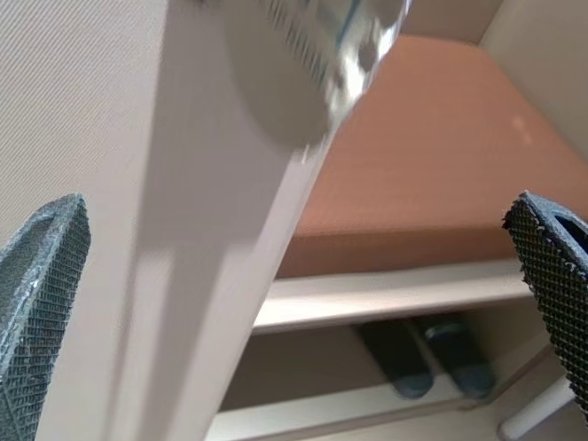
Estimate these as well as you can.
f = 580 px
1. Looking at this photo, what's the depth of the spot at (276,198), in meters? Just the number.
0.359
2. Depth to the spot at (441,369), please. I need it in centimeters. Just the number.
111.2
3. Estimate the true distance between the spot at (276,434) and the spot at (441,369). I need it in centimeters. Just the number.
35.3
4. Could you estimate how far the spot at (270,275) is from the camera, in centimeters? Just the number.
42.4
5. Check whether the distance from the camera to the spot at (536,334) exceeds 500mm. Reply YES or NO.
YES
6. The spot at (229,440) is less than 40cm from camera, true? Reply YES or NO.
NO
